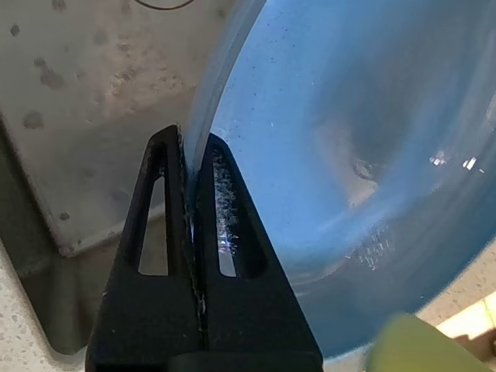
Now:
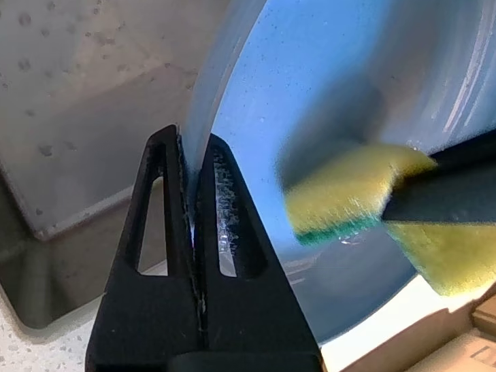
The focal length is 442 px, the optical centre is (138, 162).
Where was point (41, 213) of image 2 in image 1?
[67, 229]
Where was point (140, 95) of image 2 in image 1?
[170, 117]
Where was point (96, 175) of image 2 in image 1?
[123, 195]
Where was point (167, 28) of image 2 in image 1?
[199, 51]
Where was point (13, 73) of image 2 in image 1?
[46, 92]
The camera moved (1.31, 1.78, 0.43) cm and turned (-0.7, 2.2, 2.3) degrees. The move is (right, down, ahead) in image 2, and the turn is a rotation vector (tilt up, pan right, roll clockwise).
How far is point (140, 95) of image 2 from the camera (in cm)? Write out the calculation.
In image 1: (170, 117)
Lens distortion: small
Corrected for the turn = (170, 117) rotated by (0.7, -2.2, -2.3) degrees = (151, 111)
Parallax in y = 111 − 95 = 16 px
Pixels from centre = 111 − 162 = -51 px
Depth = (focal length × move down − pixels from centre × move ahead) ÷ parallax = (442 × 1.78 − (-51) × 0.43) ÷ 16 = (786.76 − (-21.93)) ÷ 16 = 808.69 ÷ 16 = 50.5 cm
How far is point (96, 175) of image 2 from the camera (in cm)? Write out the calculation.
In image 1: (123, 195)
Lens distortion: small
Corrected for the turn = (123, 195) rotated by (0.7, -2.2, -2.3) degrees = (107, 191)
Parallax in y = 191 − 175 = 16 px
Pixels from centre = 191 − 162 = 29 px
Depth = (focal length × move down − pixels from centre × move ahead) ÷ parallax = (442 × 1.78 − 29 × 0.43) ÷ 16 = (786.76 − 12.47) ÷ 16 = 774.29 ÷ 16 = 48.4 cm
